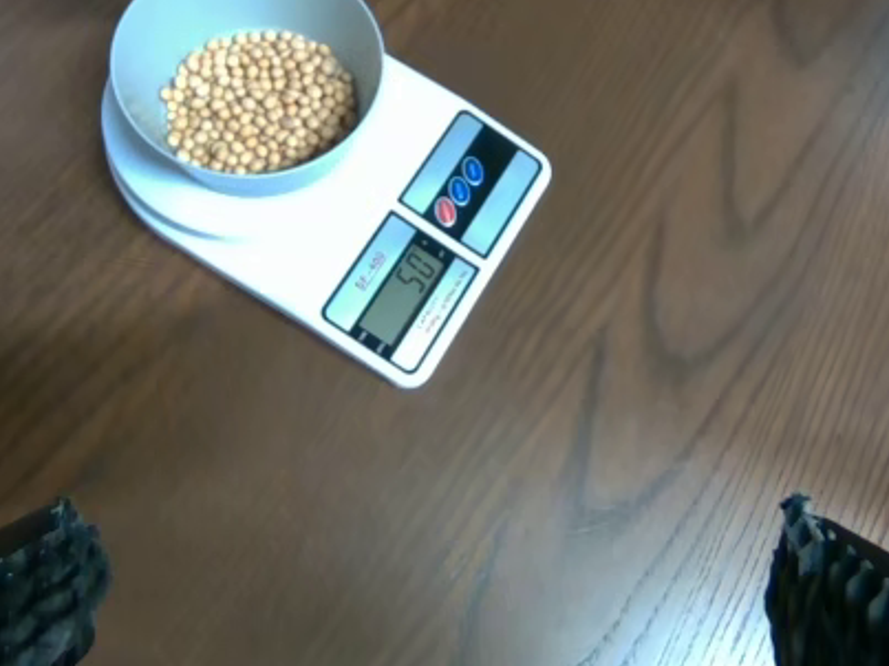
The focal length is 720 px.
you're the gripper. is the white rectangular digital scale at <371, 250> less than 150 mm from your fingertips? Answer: no
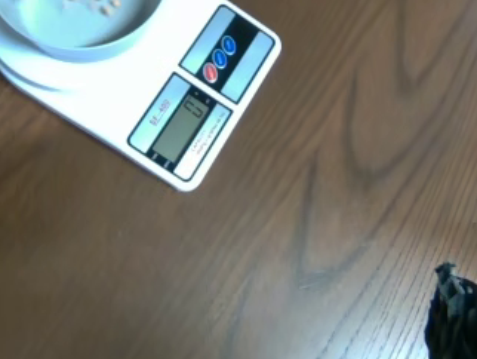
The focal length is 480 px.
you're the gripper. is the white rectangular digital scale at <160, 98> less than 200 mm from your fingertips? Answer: no
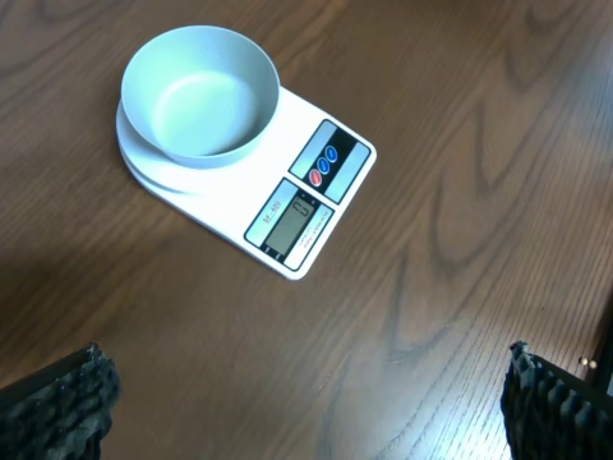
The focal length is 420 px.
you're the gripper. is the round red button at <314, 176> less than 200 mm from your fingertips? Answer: no
